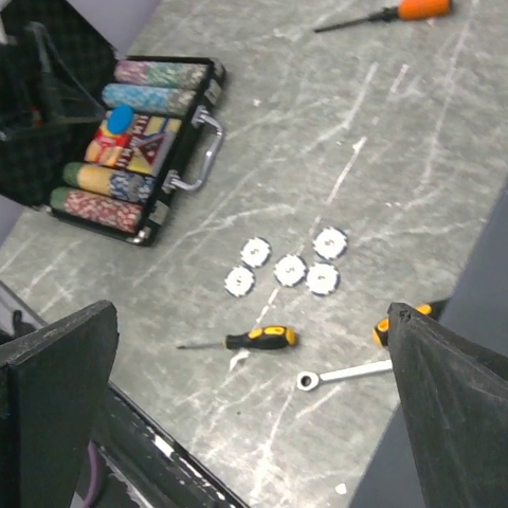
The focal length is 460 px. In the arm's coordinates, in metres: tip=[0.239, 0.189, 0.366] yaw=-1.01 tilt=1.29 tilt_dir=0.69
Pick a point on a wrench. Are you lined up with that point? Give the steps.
Wrench: pixel (310, 380)
Spot straight below the gripper: (411, 396)
Error right in the picture ≈ -0.103 m
Error up in the picture ≈ 0.021 m
Picture right, in the arm's axes = (cos(yaw), sin(yaw)) = (cos(-1.01), sin(-1.01)) = (0.532, -0.847)
Picture up, in the arm's axes = (-sin(yaw), cos(yaw)) = (0.847, 0.532)
Move = error right * picture right + error up * picture up = -0.103 * (0.532, -0.847) + 0.021 * (0.847, 0.532) = (-0.037, 0.098) m
New position = tip + move = (0.239, 0.189) + (-0.037, 0.098) = (0.202, 0.287) m
Distance to move = sqrt((-0.037)^2 + 0.098^2) = 0.105 m
Lined up (within 0.02 m)? 0.105 >= 0.02, so no
